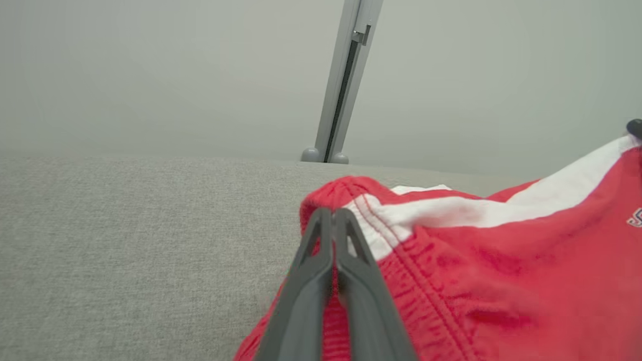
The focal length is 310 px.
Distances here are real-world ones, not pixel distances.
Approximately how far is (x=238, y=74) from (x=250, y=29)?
8.1 centimetres

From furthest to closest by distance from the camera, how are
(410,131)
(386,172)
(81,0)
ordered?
(410,131) → (81,0) → (386,172)

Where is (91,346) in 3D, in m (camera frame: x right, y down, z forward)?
(-0.111, 0.081, 0.145)

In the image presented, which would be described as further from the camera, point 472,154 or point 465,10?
point 472,154

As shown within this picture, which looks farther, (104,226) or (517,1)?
(517,1)

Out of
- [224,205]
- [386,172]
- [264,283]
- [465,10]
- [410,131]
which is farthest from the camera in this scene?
[410,131]

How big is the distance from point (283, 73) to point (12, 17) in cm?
42.1

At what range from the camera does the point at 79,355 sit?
0.462 ft

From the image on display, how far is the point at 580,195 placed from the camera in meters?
0.197

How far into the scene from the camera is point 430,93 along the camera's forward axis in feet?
2.182

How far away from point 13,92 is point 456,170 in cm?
93.1

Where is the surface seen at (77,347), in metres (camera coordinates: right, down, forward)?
(-0.117, 0.080, 0.143)

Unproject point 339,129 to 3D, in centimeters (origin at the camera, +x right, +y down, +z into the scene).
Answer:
(4.3, -11.3, 68.0)

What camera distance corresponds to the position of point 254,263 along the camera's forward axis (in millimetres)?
208

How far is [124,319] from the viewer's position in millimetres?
159

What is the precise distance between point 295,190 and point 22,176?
0.225m

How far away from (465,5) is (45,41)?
727mm

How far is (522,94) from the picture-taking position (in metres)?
0.701

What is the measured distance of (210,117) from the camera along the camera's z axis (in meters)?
0.616

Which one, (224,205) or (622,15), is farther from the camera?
(622,15)

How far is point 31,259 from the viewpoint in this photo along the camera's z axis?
0.181 meters

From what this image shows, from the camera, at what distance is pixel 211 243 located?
218 millimetres

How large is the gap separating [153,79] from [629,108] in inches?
46.44
